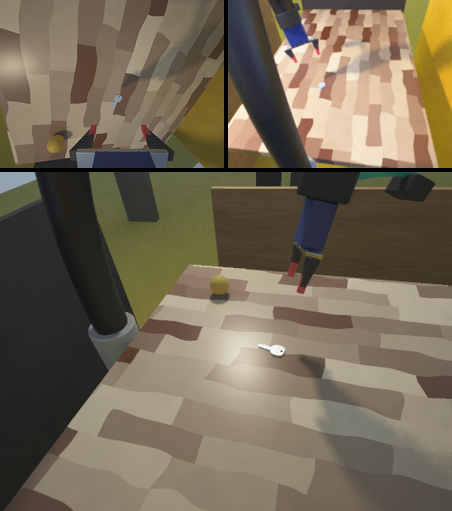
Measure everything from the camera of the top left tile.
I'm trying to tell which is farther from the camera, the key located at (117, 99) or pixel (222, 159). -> Pixel (222, 159)
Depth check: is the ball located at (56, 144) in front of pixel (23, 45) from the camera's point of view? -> No
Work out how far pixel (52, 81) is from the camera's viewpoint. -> 20.8 centimeters
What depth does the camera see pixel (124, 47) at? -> 21.5 centimeters
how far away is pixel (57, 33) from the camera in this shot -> 17.2 centimeters
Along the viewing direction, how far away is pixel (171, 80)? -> 29.9 centimeters
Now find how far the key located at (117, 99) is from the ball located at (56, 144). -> 20.1 centimeters
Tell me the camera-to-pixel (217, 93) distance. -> 44.2 centimeters
